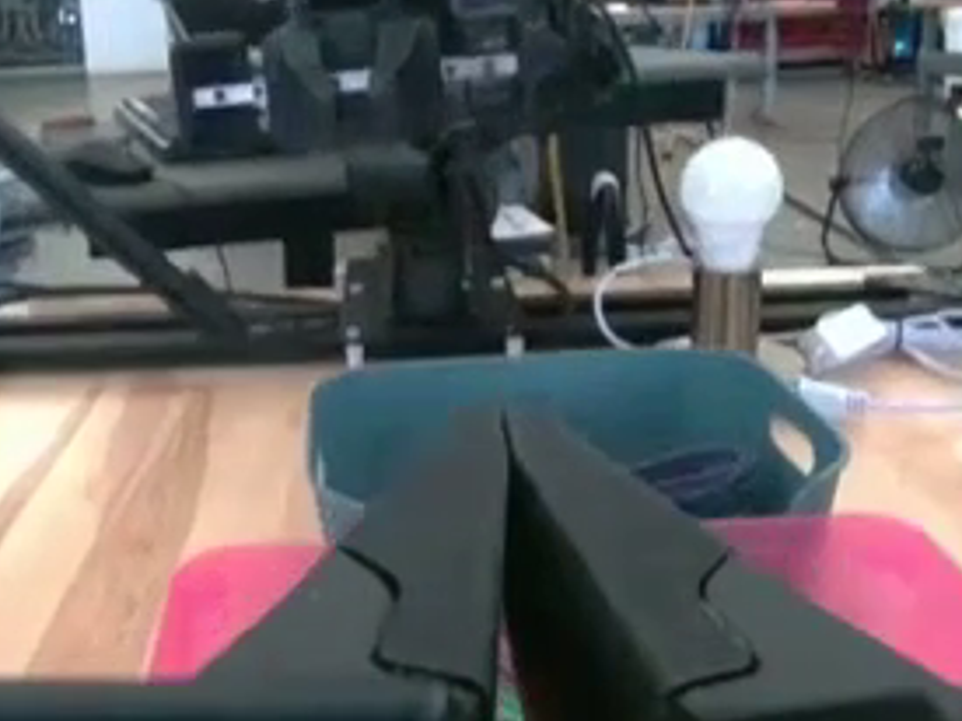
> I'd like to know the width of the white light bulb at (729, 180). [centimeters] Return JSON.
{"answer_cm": 5.4}
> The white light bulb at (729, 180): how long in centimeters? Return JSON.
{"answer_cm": 7.6}
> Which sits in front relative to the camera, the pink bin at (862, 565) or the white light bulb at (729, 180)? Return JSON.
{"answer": "pink bin"}
